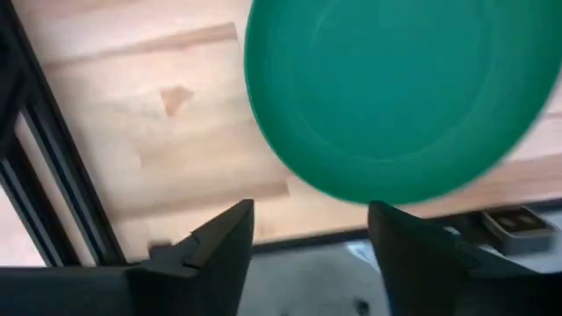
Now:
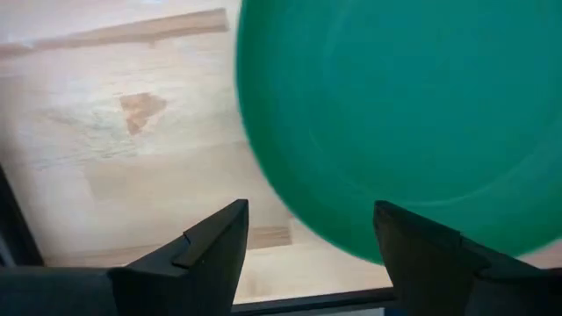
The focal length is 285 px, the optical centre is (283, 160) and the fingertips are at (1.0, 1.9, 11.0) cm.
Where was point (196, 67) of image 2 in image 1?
[214, 65]
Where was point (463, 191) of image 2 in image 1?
[419, 148]
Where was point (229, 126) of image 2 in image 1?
[240, 108]
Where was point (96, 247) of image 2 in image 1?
[144, 203]
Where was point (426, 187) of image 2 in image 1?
[392, 147]
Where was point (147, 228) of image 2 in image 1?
[182, 187]
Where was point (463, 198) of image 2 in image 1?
[419, 154]
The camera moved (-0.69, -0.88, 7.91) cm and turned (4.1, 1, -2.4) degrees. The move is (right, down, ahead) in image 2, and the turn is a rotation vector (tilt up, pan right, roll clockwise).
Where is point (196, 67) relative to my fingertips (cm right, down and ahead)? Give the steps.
Same point in image 1: (214, 65)
Lens distortion: small
With the camera's turn undone = (214, 65) rotated by (-4.1, -1, 2.4) degrees = (214, 84)
Disparity in x = 214 - 196 = 18 px
Pixels from centre = 214 - 283 = -69 px
Depth = (focal length * move right - pixels from centre * move ahead) / disparity = (285 * (-0.69) - (-69) * 7.91) / 18 = (-196.65 - (-545.79)) / 18 = 349.14 / 18 = 19.4 cm
Right of the camera = (x - centre x) * depth / focal length = (196 - 283) * 19.4 / 285 = -5.9 cm
Down from the camera = (y - centre y) * depth / focal length = (67 - 160) * 19.4 / 285 = -6.3 cm
Offset = (right, down, depth) - fingertips = (-5.9, -6.3, 19.4) - (1.0, 1.9, 11.0) = (-6.9, -8.2, 8.4) cm
Between the fingers? no
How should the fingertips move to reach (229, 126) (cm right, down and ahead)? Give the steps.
Same point in image 1: (240, 108)
Lens distortion: small
With the camera's turn undone = (240, 108) rotated by (-4.1, -1, 2.4) degrees = (237, 127)
Disparity in x = 237 - 229 = 8 px, too small to triangulate
Estimated depth ~ 21.1 cm
Right of the camera = (x - centre x) * depth / focal length = (229 - 283) * 21.1 / 285 = -4.0 cm
Down from the camera = (y - centre y) * depth / focal length = (126 - 160) * 21.1 / 285 = -2.5 cm
Offset = (right, down, depth) - fingertips = (-4.0, -2.5, 21.1) - (1.0, 1.9, 11.0) = (-5.0, -4.4, 10.1) cm
Between the fingers? no
